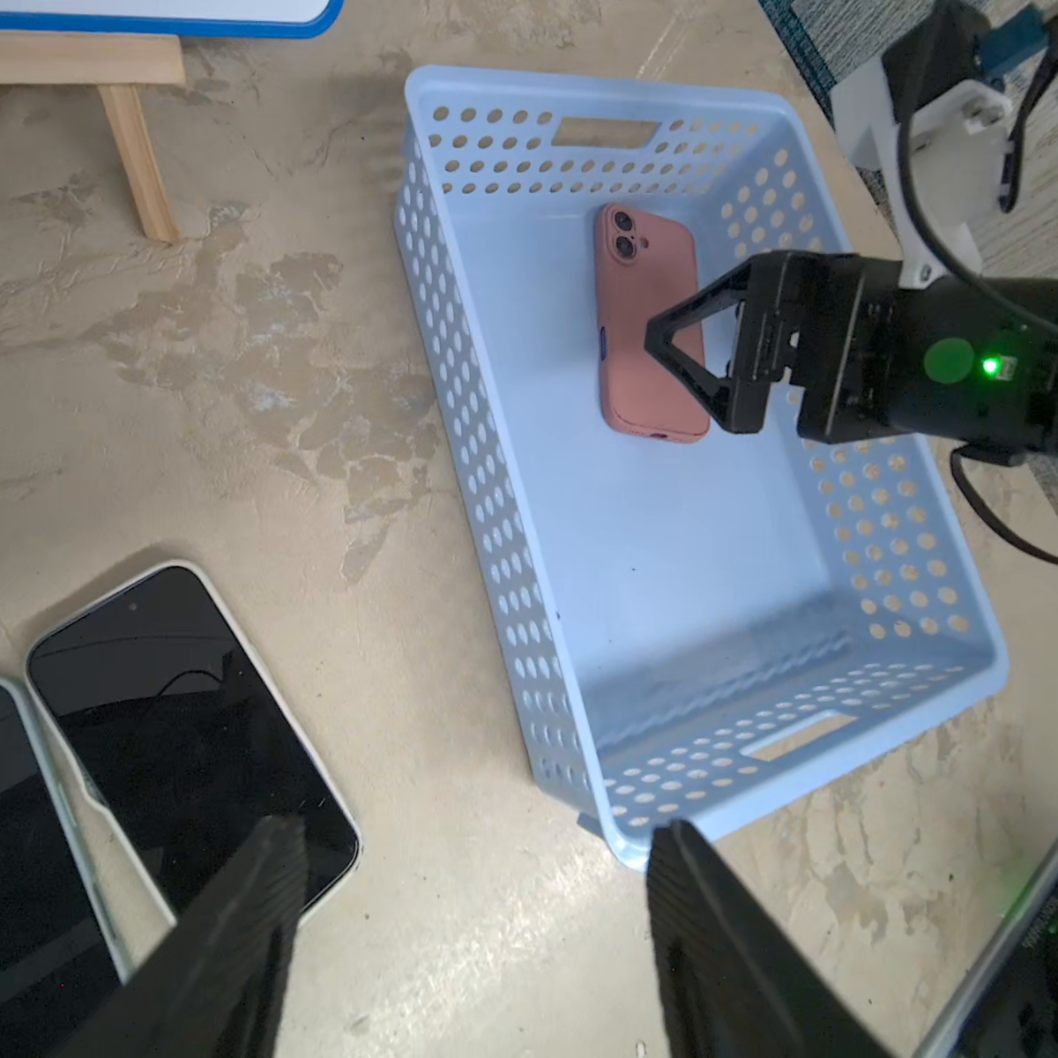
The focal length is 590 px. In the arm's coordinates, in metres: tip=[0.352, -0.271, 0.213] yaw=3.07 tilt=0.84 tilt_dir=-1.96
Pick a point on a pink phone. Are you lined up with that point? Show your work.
Pink phone: pixel (646, 248)
Where the gripper would land if lowered straight down: (347, 767)
Offset right in the picture ~ 0.167 m
Offset up in the picture ~ 0.289 m
Picture right, in the arm's axes = (cos(yaw), sin(yaw)) = (cos(3.07), sin(3.07)) = (-0.997, 0.072)
Picture up, in the arm's axes = (-sin(yaw), cos(yaw)) = (-0.072, -0.997)
Move = offset right * picture right + offset up * picture up = 0.167 * (-0.997, 0.072) + 0.289 * (-0.072, -0.997) = (-0.187, -0.276) m
New position = tip + move = (0.352, -0.271) + (-0.187, -0.276) = (0.165, -0.547) m
Distance to move = sqrt((-0.187)**2 + (-0.276)**2) = 0.333 m
Lined up (within 0.02 m)? 0.333 >= 0.02, so no
